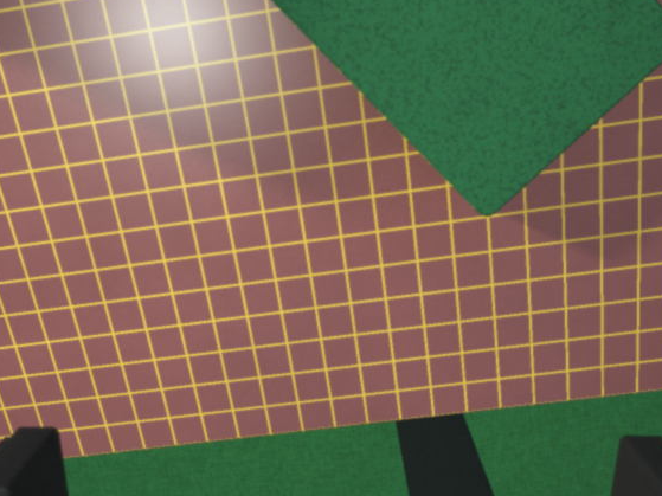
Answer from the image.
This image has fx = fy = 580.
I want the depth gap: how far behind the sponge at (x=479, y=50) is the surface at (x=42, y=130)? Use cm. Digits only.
3.0
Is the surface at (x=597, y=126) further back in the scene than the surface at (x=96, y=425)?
No.
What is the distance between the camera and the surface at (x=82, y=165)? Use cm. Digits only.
19.4
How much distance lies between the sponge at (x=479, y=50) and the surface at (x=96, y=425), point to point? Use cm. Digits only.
19.4
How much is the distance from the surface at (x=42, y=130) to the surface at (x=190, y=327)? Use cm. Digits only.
8.5
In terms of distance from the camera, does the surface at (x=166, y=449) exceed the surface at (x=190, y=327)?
Yes.
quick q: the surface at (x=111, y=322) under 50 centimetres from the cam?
Yes.
